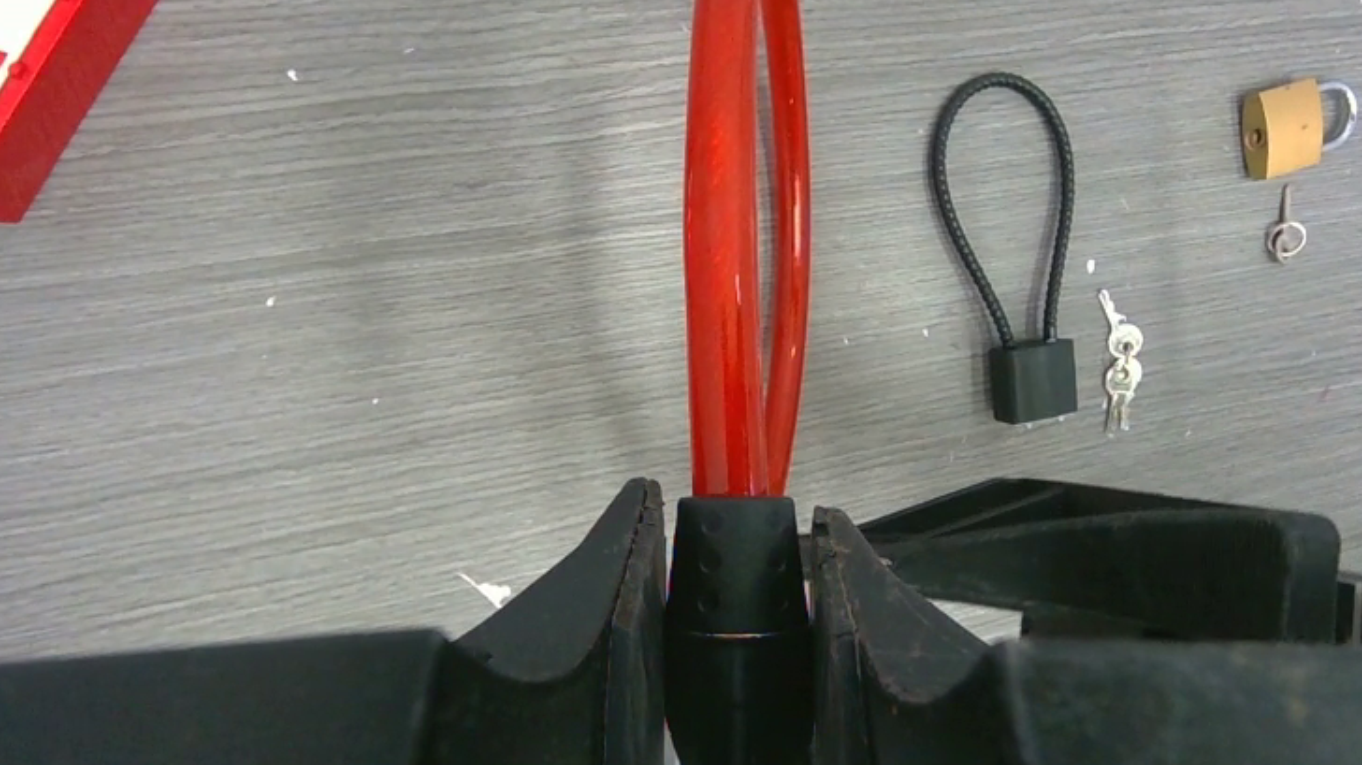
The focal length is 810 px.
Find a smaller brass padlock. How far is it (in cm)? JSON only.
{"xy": [1288, 139], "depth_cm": 34.3}
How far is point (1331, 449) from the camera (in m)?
0.401
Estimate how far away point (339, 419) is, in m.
0.281
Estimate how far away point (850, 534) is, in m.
0.123
